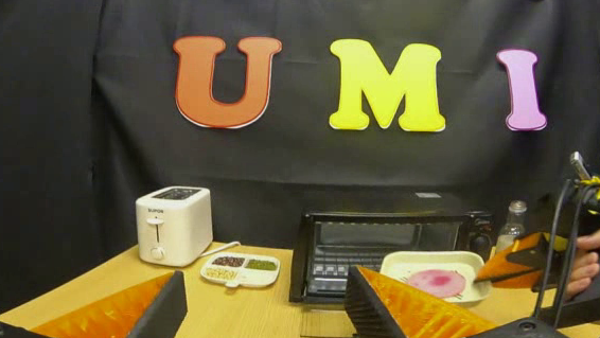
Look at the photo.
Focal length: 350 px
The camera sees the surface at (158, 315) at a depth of 106mm.
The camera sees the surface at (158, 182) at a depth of 895mm.
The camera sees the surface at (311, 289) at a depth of 541mm.
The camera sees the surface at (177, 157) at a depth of 893mm.
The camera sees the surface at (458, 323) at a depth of 94mm.
